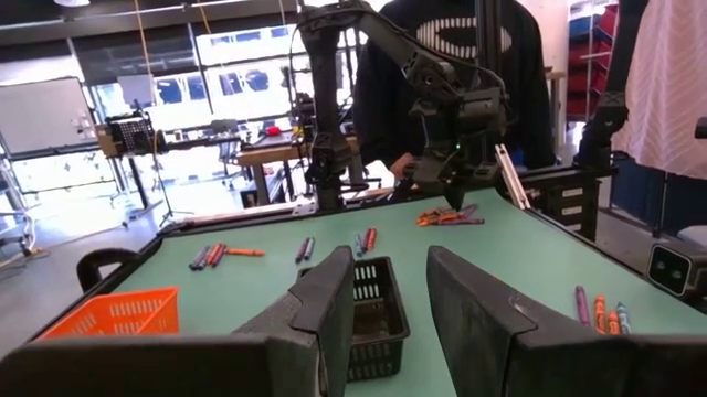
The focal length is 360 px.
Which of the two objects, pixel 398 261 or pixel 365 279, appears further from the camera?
pixel 398 261

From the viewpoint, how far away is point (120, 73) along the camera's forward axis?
126.40 inches

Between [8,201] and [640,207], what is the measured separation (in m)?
5.034

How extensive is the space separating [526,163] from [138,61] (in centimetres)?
353.9

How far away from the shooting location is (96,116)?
320.6cm

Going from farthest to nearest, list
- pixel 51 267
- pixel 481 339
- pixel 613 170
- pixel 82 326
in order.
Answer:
1. pixel 51 267
2. pixel 613 170
3. pixel 82 326
4. pixel 481 339

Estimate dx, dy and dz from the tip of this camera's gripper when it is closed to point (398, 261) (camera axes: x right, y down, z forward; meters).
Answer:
(0.054, 0.075, 0.446)

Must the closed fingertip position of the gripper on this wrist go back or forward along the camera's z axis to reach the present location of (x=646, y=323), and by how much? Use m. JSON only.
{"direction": "forward", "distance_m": 0.256}

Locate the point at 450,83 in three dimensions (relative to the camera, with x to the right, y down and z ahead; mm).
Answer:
(153, -194, 586)

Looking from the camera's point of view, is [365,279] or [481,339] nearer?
[481,339]

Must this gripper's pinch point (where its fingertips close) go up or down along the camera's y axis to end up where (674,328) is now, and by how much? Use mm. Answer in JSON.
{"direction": "down", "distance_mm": 108}

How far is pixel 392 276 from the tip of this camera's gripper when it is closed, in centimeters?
29.7

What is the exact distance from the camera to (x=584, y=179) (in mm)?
837

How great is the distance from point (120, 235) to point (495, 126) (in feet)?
10.523

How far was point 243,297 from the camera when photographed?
512 millimetres

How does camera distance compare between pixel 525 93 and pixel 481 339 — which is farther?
pixel 525 93

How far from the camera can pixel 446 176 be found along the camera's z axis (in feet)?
2.070

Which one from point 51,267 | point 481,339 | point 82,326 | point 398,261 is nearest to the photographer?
point 481,339

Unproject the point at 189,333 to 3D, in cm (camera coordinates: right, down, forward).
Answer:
(-20.9, 16.5, 44.4)

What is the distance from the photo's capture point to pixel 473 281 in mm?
80

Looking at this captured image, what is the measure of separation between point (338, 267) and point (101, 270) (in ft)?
2.331

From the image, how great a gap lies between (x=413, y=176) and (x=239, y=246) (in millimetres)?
352

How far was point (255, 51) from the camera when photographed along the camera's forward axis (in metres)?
3.393

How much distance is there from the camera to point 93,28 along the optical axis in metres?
3.085

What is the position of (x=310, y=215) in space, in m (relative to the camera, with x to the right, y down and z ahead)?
(-0.100, 0.031, 0.781)

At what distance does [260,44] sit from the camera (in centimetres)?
339.0

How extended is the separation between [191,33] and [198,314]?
345.5cm
